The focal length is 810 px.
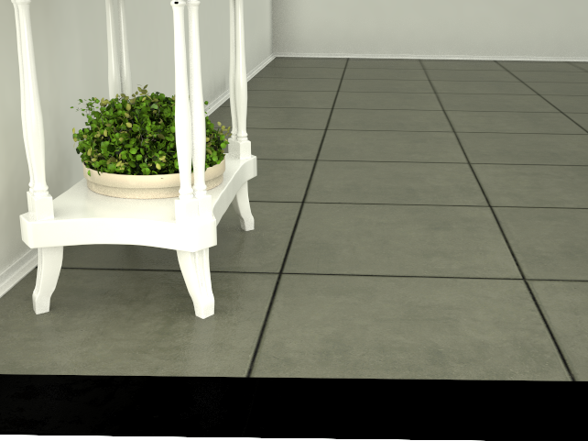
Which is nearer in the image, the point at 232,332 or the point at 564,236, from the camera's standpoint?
the point at 232,332

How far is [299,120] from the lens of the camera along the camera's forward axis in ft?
12.8

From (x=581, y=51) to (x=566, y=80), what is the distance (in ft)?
4.30

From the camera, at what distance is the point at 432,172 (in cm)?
291

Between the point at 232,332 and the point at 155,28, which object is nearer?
the point at 232,332

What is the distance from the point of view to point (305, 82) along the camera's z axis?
5187mm

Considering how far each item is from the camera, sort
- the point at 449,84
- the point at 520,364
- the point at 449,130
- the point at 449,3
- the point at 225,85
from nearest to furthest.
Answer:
the point at 520,364
the point at 449,130
the point at 225,85
the point at 449,84
the point at 449,3

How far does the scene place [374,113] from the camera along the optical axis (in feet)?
13.5

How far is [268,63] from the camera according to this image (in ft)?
20.4

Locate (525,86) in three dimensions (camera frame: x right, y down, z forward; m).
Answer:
(1.47, -0.85, 5.05)

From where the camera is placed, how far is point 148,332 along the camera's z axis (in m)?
1.66

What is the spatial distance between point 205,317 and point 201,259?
12 cm

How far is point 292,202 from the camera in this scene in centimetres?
255

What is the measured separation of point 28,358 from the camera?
1559mm

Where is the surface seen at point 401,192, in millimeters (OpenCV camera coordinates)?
(355, -90, 2649)

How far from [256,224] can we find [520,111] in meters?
2.31

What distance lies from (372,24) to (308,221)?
4.56 metres

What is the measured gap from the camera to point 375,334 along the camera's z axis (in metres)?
1.63

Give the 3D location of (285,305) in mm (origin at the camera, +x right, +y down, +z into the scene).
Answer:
(-18, 186, 1776)

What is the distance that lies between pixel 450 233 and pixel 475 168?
802mm

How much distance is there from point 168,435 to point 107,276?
22.9 inches

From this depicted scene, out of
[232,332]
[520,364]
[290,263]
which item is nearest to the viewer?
[520,364]

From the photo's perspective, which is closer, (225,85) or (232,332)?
(232,332)
